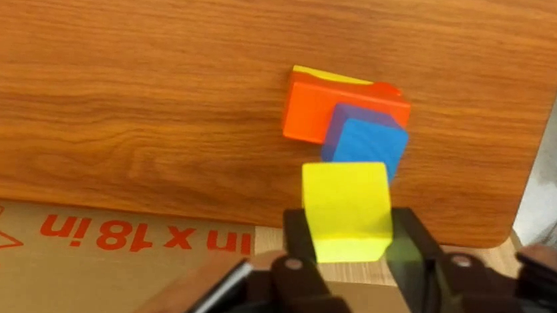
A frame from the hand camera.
Which is closest to the camera between the yellow block located at 347,209 and the spot at 413,68?
yellow block located at 347,209
I'm checking: the spot at 465,215 further than 200 mm from the camera?
yes
Estimate the camera's range to the spot at 99,203. Answer in millimeters. A rough figure will do. Just the number.
365
